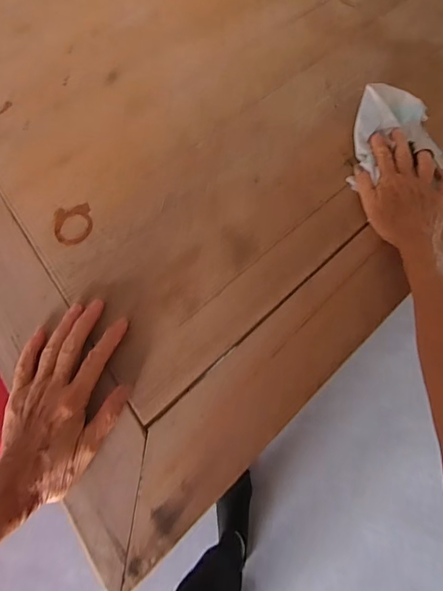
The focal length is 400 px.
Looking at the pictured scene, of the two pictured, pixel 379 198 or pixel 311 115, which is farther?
pixel 311 115

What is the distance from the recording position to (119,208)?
453mm

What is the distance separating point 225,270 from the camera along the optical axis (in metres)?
0.445

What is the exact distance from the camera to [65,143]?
0.470m

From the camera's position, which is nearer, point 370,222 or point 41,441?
point 41,441

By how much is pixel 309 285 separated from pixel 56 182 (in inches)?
12.56

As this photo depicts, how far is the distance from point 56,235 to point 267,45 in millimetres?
389

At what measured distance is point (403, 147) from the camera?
17.62 inches

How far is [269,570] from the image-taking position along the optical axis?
1.198m

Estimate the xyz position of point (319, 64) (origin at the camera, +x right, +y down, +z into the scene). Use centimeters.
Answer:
(14.2, -33.5, 49.3)

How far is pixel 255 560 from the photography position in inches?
47.23

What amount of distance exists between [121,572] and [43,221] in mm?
323

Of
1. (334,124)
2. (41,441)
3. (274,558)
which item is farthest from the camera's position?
(274,558)

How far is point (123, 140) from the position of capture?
473mm

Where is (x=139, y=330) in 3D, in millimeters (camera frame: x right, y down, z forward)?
(-82, 20, 432)

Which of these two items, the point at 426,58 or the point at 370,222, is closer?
the point at 370,222

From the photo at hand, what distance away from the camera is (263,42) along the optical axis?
1.632 feet

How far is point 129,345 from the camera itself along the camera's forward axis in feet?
1.410

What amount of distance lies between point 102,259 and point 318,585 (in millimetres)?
1058

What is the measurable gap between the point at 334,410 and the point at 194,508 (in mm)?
874

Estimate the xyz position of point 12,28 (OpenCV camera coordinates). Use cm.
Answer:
(-31.4, -39.8, 50.2)

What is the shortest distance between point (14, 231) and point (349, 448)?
1041 millimetres

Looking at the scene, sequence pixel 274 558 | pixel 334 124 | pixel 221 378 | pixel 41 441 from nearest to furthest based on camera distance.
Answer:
pixel 41 441 < pixel 221 378 < pixel 334 124 < pixel 274 558
